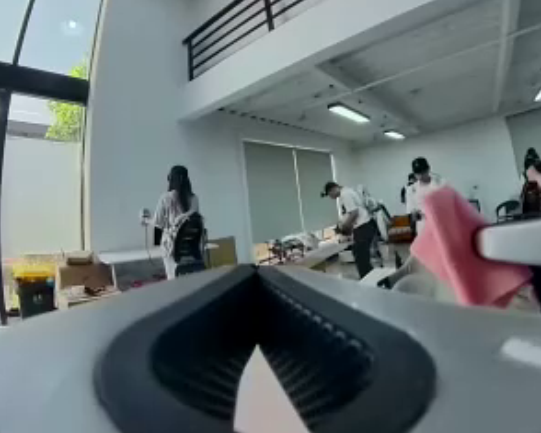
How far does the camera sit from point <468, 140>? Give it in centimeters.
497.2 cm

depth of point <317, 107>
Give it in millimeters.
3953 mm

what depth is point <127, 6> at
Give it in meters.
2.595 m

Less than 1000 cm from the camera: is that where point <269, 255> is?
Yes

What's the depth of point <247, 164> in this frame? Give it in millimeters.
4225 mm

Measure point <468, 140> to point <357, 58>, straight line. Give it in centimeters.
399.3 cm

